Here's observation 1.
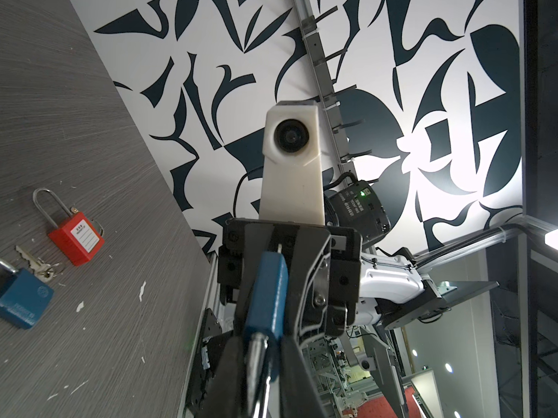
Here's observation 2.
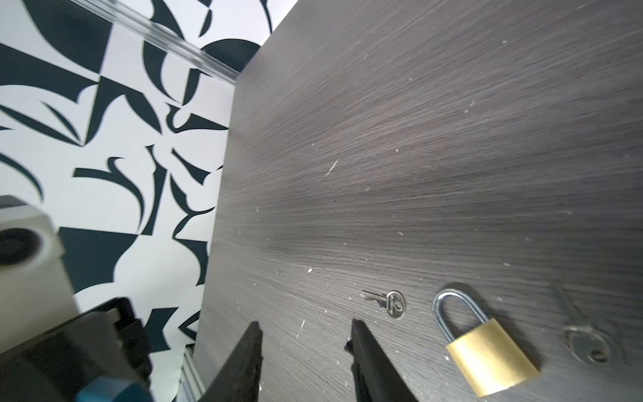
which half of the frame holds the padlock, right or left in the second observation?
right
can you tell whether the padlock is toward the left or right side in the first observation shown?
left
